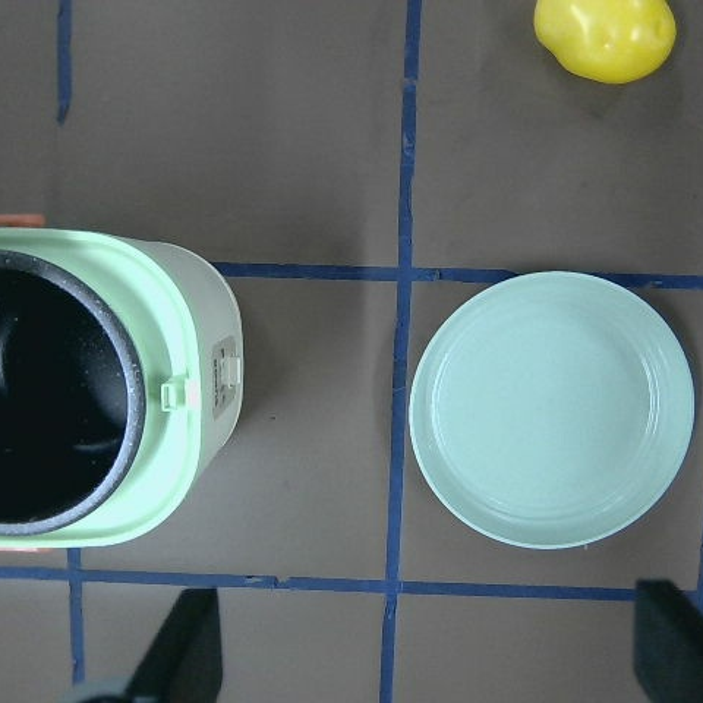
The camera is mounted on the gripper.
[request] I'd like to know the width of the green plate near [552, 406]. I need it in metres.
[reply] 0.202 metres, roughly.
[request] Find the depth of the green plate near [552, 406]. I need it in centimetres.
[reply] Depth: 49.4 centimetres.
